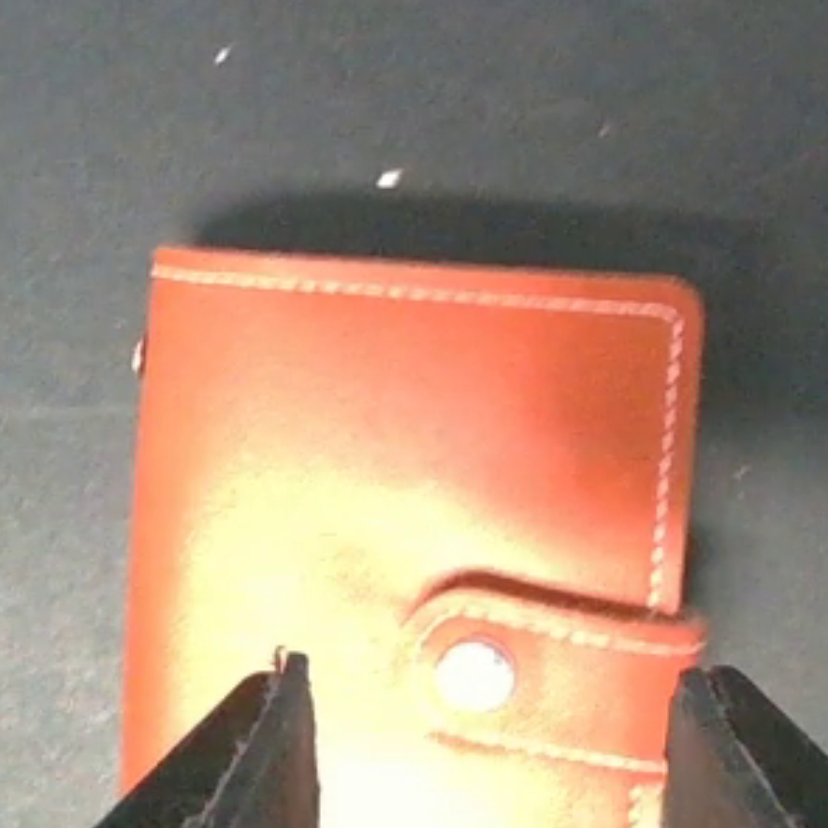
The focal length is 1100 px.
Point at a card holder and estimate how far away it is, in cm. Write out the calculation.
Position in the image: (411, 472)
Endpoints: (127, 621), (698, 653)
Apparent size = √((698 - 127)² + (653 - 621)²) = 572 px
True size ≈ 8.0 cm
Distance from the camera = focal length × true size / apparent size = 1100 × 8.0 / 572 = 15.4 cm
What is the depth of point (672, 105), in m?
0.157
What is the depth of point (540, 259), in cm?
16.2
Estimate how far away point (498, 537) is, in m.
0.140
